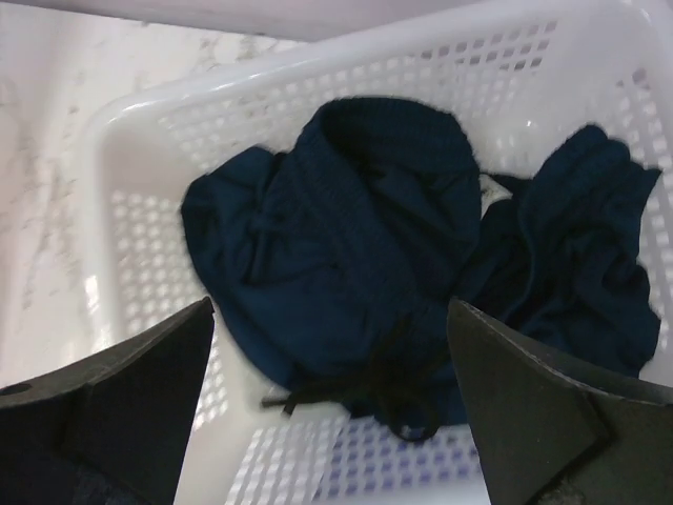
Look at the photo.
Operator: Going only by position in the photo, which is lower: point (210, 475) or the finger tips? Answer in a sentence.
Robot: Point (210, 475) is lower in the photo.
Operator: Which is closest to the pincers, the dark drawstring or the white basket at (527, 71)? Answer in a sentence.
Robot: Closest is the dark drawstring.
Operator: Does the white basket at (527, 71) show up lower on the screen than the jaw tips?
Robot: No.
